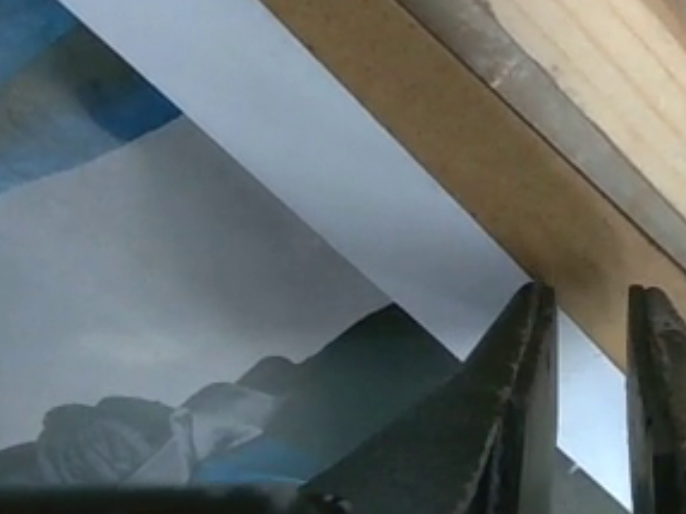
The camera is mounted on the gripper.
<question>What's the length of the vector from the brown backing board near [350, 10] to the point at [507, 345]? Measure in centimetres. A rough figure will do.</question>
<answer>4</answer>
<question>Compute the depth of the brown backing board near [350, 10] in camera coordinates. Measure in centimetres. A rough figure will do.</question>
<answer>12</answer>
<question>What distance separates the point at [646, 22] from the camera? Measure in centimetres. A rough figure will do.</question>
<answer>12</answer>
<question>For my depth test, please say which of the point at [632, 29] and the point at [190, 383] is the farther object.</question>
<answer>point at [190, 383]</answer>
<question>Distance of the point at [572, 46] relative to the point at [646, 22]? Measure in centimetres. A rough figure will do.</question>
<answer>1</answer>
